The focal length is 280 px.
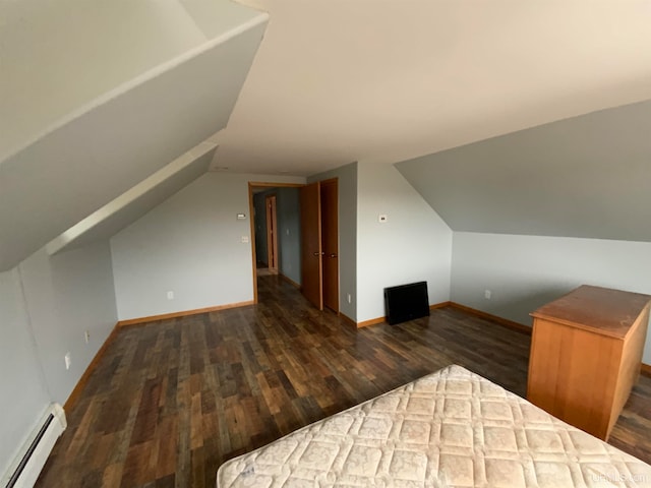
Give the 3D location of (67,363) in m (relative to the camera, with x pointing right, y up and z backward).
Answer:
(-2.03, -0.94, -2.16)

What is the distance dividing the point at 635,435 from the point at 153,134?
3404 millimetres

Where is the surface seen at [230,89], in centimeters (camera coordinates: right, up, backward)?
(-46, 75, -133)

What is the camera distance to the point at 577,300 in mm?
2152

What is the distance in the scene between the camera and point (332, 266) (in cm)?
401

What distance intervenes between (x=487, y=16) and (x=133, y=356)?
3750mm

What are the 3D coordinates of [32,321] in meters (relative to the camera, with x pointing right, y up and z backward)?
(-1.88, -0.50, -1.76)

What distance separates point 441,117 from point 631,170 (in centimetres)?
145

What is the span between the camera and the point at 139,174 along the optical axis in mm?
1841

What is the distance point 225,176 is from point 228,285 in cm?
164

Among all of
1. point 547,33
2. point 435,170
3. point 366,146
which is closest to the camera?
point 547,33

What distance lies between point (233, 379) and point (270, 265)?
4.87 metres

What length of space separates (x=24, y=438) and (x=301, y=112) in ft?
8.21

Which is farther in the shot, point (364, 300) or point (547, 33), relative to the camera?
point (364, 300)

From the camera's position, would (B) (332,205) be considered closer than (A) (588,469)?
No

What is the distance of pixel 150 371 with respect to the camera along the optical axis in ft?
8.53

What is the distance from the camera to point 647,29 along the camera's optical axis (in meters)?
0.96

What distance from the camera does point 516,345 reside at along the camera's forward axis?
9.89 ft

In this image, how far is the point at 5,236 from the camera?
1.21m

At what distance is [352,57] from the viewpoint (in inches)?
43.9

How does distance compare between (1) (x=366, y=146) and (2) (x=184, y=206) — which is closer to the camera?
(1) (x=366, y=146)

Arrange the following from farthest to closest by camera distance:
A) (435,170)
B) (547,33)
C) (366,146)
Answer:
(435,170), (366,146), (547,33)

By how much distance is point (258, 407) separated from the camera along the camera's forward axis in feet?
6.86
